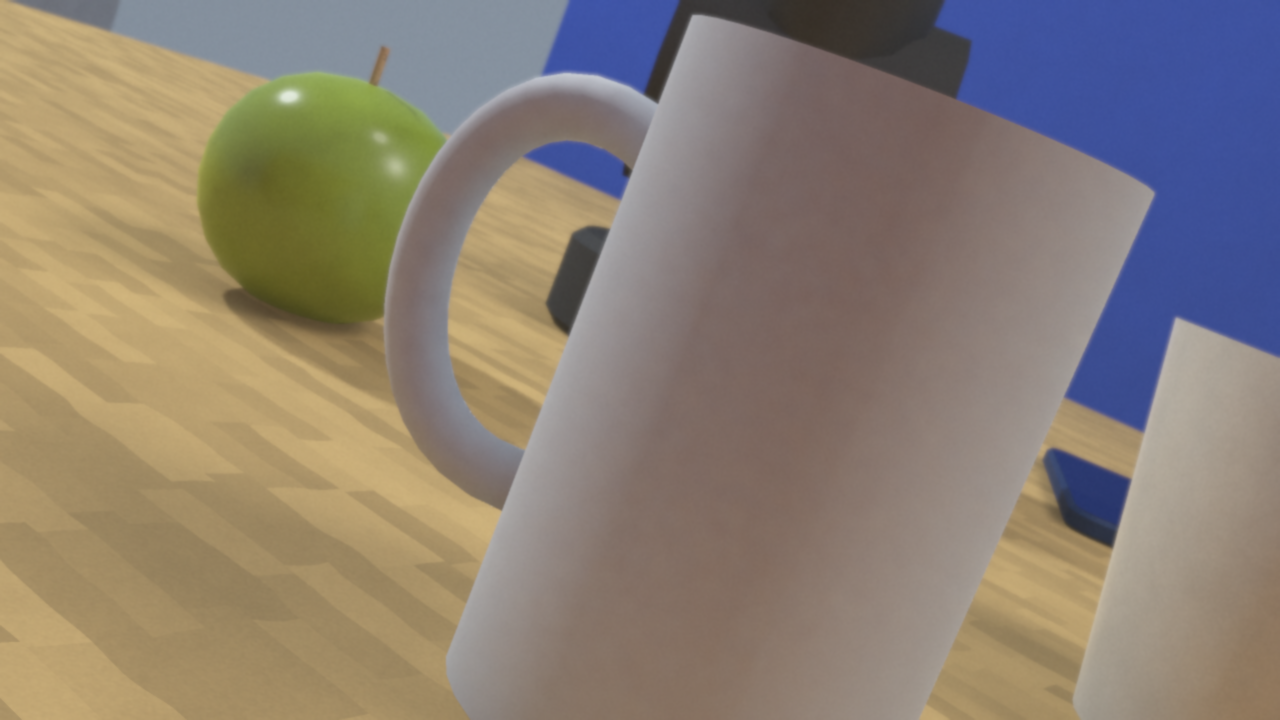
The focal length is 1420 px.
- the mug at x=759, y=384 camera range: 6.6 inches
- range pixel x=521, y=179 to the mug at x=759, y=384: 35.9 inches
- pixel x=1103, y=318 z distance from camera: 39.9 inches
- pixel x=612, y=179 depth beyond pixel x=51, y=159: 31.9 inches
